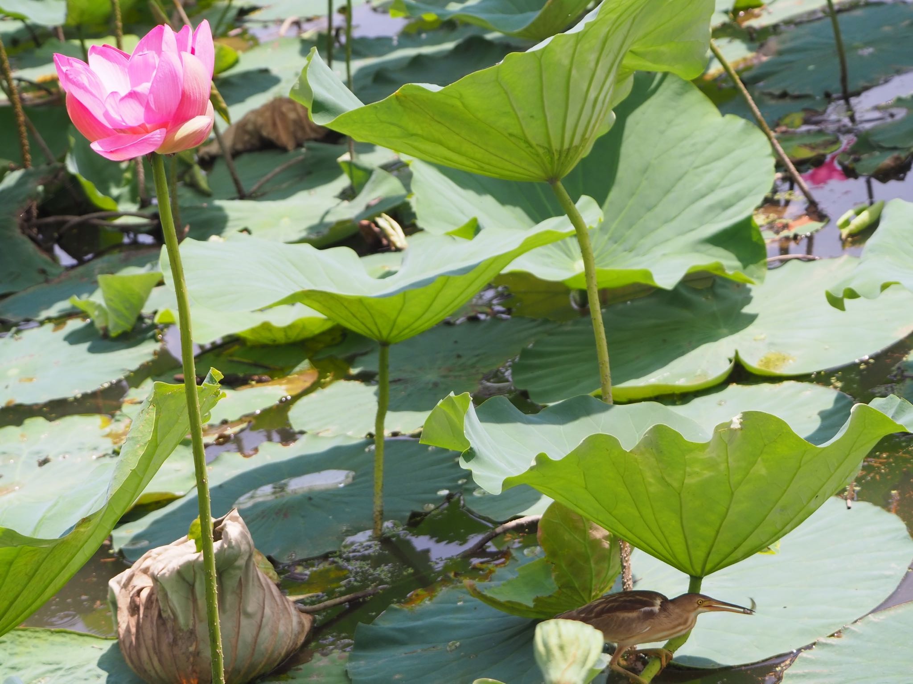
The width across the pink lotus flower at column 143, row 94 works out to 18 centimetres.
The bigger of the two, the tall lotus stem at column 597, row 333 or the thin stem rising from water at column 380, row 433, is the tall lotus stem.
The longest visible dimension of the green lotus leaf at column 352, row 285 is 71 centimetres.
Checking the pink lotus flower at column 143, row 94 against the tall lotus stem at column 597, row 333, the farther from the camera turns out to be the tall lotus stem.
The camera is separated from the green lotus leaf at column 352, row 285 by 249 centimetres.
